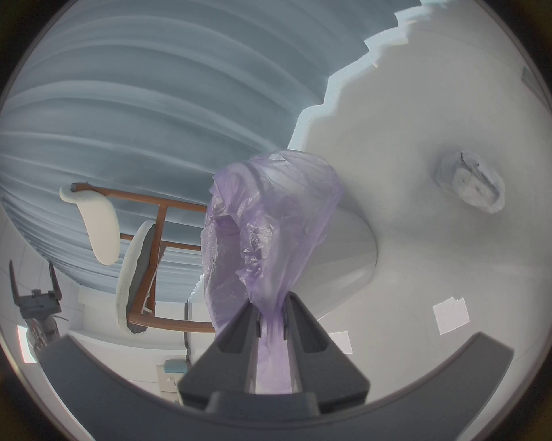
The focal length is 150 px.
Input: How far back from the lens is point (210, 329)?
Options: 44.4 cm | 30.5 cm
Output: 30.5 cm
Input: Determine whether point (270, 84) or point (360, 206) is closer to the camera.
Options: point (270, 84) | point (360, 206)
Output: point (360, 206)
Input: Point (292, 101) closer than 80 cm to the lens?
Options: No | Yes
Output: Yes
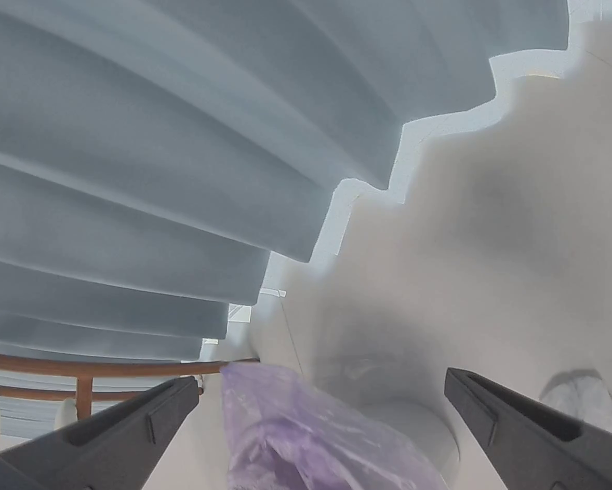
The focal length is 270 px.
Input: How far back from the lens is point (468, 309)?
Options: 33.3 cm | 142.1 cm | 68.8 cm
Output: 33.3 cm
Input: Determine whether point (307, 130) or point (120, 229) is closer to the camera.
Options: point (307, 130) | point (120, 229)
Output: point (307, 130)
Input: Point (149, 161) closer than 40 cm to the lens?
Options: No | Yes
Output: Yes
